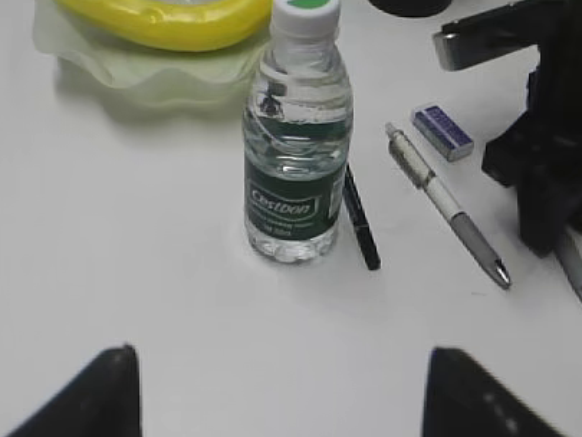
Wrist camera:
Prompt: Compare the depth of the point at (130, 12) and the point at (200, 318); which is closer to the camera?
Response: The point at (200, 318)

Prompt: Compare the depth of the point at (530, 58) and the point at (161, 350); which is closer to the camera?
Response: The point at (161, 350)

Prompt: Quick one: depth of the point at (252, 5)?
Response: About 535 mm

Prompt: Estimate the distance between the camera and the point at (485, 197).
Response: About 472 mm

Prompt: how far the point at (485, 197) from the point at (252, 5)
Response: About 225 mm

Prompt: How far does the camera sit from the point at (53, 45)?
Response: About 492 mm

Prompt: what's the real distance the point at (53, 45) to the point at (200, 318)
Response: About 231 mm

